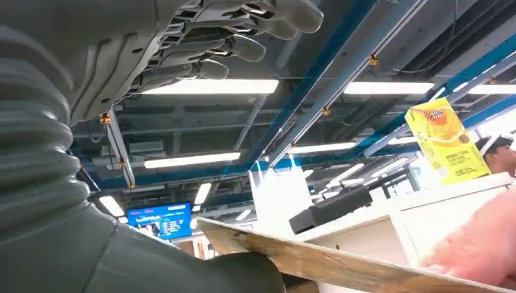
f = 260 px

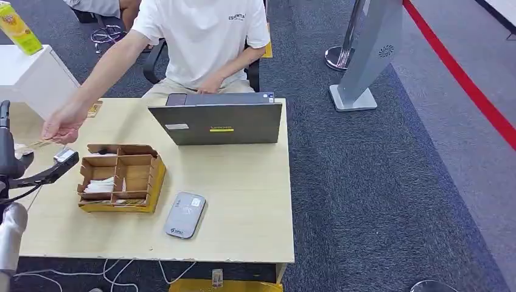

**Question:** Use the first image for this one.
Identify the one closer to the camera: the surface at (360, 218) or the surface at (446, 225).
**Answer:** surface at (446, 225)

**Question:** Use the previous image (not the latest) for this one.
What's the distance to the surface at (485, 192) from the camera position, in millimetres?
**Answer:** 324

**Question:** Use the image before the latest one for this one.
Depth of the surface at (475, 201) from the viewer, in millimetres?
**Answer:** 316

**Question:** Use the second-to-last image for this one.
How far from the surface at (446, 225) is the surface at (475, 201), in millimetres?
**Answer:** 57

